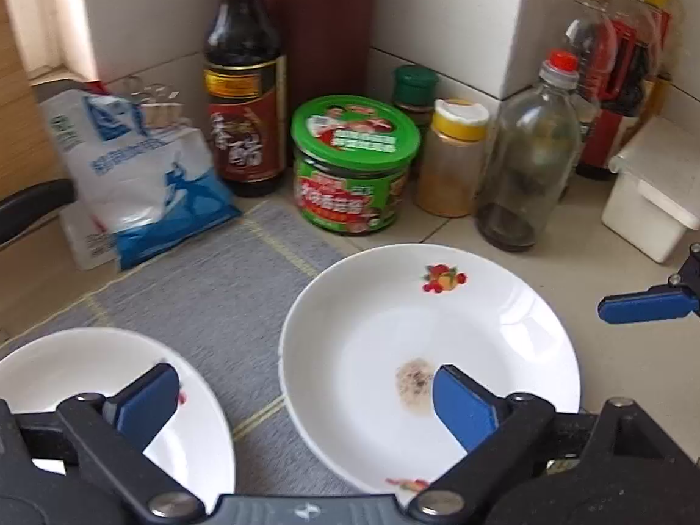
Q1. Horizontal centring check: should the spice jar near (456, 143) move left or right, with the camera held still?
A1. left

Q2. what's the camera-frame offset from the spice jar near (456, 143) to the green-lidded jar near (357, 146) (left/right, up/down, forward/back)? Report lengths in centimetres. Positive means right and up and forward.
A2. [-9, -1, -2]

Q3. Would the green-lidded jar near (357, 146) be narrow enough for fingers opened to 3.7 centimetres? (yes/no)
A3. No.

